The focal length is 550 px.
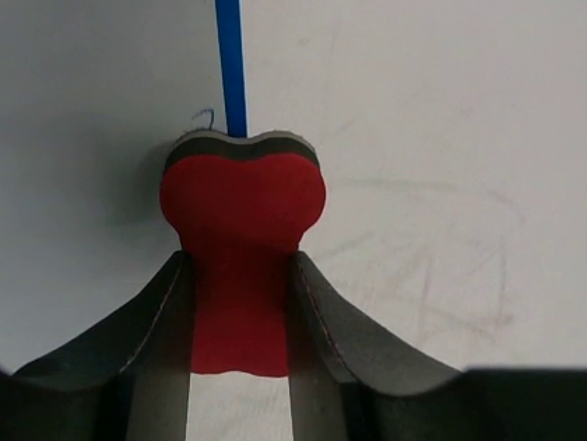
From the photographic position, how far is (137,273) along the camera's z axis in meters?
0.22

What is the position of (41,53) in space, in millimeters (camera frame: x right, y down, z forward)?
(-99, -65, 203)

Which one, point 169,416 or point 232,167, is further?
point 232,167

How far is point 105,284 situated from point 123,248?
1.6 centimetres

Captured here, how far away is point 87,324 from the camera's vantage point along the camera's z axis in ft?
0.71

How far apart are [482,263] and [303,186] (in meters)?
0.20

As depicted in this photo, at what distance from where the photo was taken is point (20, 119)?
0.20m

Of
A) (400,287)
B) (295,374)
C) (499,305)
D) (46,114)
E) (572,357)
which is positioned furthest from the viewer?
(572,357)

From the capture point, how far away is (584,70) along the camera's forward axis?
1.078 feet

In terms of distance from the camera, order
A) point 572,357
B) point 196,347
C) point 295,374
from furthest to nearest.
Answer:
point 572,357 → point 196,347 → point 295,374

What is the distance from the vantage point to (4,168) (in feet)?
0.66

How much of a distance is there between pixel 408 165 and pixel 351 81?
52 mm

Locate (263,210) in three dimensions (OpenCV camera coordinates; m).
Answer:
(-0.008, -0.003, 0.137)

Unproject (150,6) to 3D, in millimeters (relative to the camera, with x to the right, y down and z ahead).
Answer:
(-60, -90, 221)

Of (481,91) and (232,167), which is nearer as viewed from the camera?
(232,167)

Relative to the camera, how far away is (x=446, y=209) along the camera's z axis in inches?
11.47

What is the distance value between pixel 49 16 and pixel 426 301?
8.74 inches

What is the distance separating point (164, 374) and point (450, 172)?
234 millimetres

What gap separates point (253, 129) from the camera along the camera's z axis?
0.798 feet

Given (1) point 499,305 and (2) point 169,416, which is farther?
(1) point 499,305

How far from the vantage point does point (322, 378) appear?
7.9 cm

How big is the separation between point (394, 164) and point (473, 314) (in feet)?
0.31

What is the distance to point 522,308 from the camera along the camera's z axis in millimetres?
318
